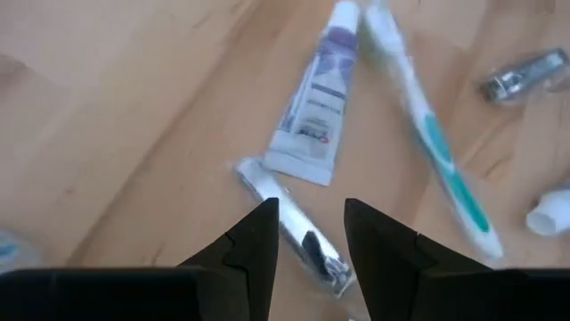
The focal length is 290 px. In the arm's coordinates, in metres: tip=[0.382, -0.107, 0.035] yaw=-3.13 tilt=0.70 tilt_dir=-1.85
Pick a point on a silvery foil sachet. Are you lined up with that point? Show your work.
Silvery foil sachet: at (289, 226)
Spot straight below the gripper: (293, 222)
Gap right in the picture ~ -0.002 m
Gap up in the picture ~ -0.002 m
Picture right, in the arm's axes = (cos(yaw), sin(yaw)) = (cos(-3.13), sin(-3.13)) = (-1.000, -0.012)
Picture up, in the arm's axes = (-sin(yaw), cos(yaw)) = (0.012, -1.000)
Move = gap right * picture right + gap up * picture up = -0.002 * (-1.000, -0.012) + (-0.002) * (0.012, -1.000) = (0.002, 0.002) m
Target = tip + move = (0.382, -0.107) + (0.002, 0.002) = (0.384, -0.105) m
Length of the move = sqrt(0.002**2 + 0.002**2) = 0.003 m
Lined up (within 0.02 m)? 0.003 < 0.02, so yes
